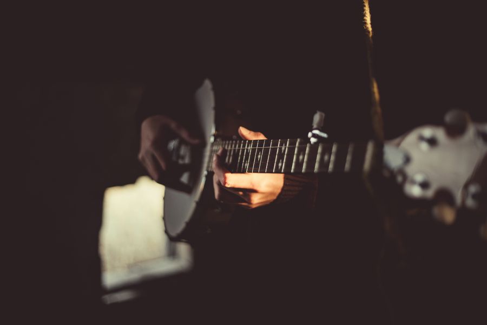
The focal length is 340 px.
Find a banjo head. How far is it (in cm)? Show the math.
Position in the image: (190, 198)
Edge pixels: (174, 238), (211, 83)
Size in pixels = √((211 − 174)² + (238 − 83)²) = 159 px
Real size ≈ 30.1 cm
Depth = focal length × real size / size in pixels = 340 × 30.1 / 159 = 64.4 cm
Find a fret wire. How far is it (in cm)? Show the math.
Position in the image: (295, 156)
Edge pixels: (291, 172), (298, 138)
Size in pixels = √((298 − 291)² + (172 − 138)²) = 35 px
Real size ≈ 4.3 cm
Depth = focal length × real size / size in pixels = 340 × 4.3 / 35 = 41.8 cm
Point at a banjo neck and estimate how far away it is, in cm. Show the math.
Position in the image: (294, 156)
Edge pixels: (211, 155), (373, 156)
Size in pixels = √((373 − 211)² + (156 − 155)²) = 162 px
Real size ≈ 20.3 cm
Depth = focal length × real size / size in pixels = 340 × 20.3 / 162 = 42.6 cm
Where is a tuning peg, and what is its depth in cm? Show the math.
Position in the image: (317, 128)
Edge pixels: (315, 143), (320, 111)
Size in pixels = √((320 − 315)² + (143 − 111)²) = 32 px
Real size ≈ 4.1 cm
Depth = focal length × real size / size in pixels = 340 × 4.1 / 32 = 43.6 cm
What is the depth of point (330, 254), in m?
0.553
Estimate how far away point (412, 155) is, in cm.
32.7
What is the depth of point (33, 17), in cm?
91.1
